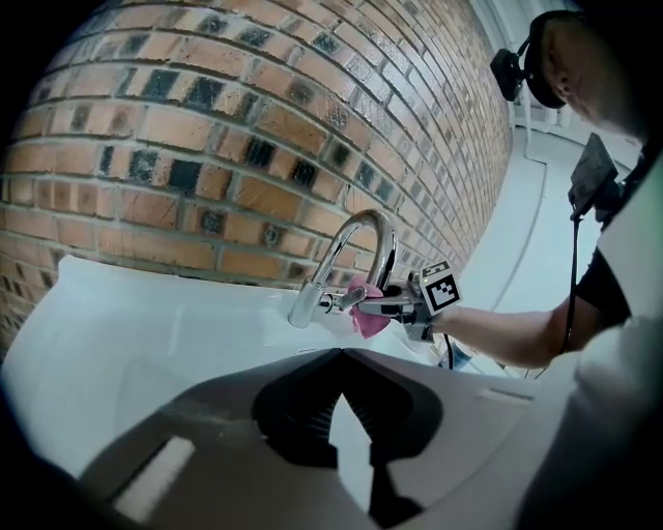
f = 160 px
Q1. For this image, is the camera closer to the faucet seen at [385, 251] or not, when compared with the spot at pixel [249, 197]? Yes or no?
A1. yes

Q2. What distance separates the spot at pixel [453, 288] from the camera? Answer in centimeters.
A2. 22.7 centimeters

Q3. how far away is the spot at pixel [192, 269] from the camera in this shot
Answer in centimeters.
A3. 22.1 centimeters

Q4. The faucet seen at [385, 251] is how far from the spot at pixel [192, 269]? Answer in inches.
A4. 12.3 inches

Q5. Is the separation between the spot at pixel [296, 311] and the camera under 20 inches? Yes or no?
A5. yes

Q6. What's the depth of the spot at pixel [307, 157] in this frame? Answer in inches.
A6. 9.1 inches

